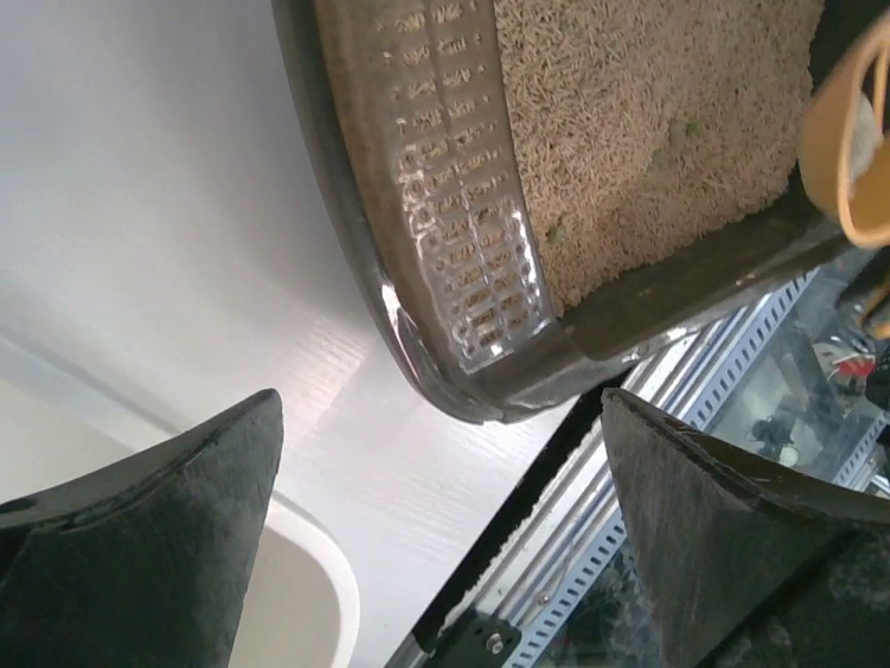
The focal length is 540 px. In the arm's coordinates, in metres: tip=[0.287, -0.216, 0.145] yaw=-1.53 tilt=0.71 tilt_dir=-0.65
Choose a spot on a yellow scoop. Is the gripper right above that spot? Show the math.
Yellow scoop: pixel (844, 146)
Spot straight below the gripper: (309, 291)
Gap right in the picture: about 0.140 m
Gap up in the picture: about 0.065 m
Picture right, in the arm's axes = (cos(yaw), sin(yaw)) = (cos(-1.53), sin(-1.53)) = (0.041, -0.999)
Picture up, in the arm's axes = (-sin(yaw), cos(yaw)) = (0.999, 0.041)
Move = gap right * picture right + gap up * picture up = 0.140 * (0.041, -0.999) + 0.065 * (0.999, 0.041) = (0.071, -0.137) m
Goal = tip + move = (0.287, -0.216) + (0.071, -0.137) = (0.358, -0.353) m
Distance to move = sqrt(0.071^2 + (-0.137)^2) = 0.154 m
Lined up (within 0.02 m)? 0.154 >= 0.02, so no
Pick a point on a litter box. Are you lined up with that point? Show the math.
Litter box: pixel (474, 333)
Spot straight below the gripper: (309, 291)
Gap right in the picture: about 0.049 m
Gap up in the picture: about -0.008 m
Picture right, in the arm's axes = (cos(yaw), sin(yaw)) = (cos(-1.53), sin(-1.53)) = (0.041, -0.999)
Picture up, in the arm's axes = (-sin(yaw), cos(yaw)) = (0.999, 0.041)
Move = gap right * picture right + gap up * picture up = 0.049 * (0.041, -0.999) + (-0.008) * (0.999, 0.041) = (-0.006, -0.049) m
Goal = tip + move = (0.287, -0.216) + (-0.006, -0.049) = (0.281, -0.265) m
Distance to move = sqrt((-0.006)^2 + (-0.049)^2) = 0.049 m
Lined up (within 0.02 m)? 0.049 >= 0.02, so no
